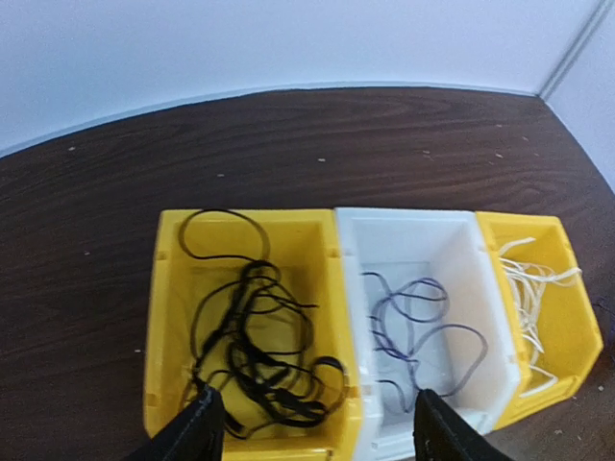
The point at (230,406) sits 0.22 meters from the camera.
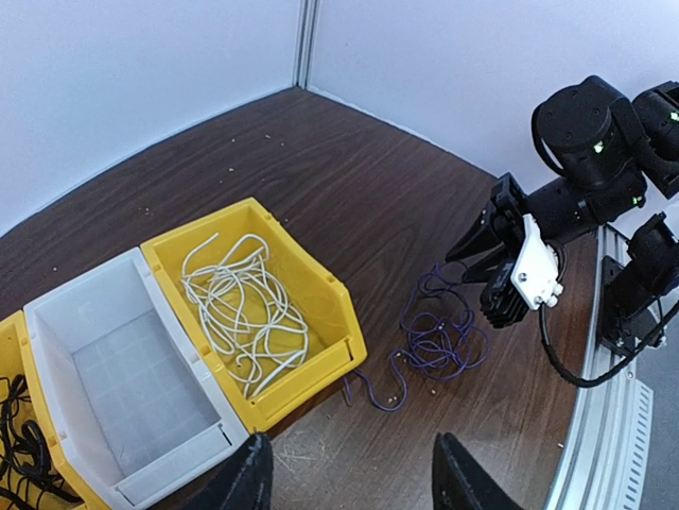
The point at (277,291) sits 0.35 meters from the camera.
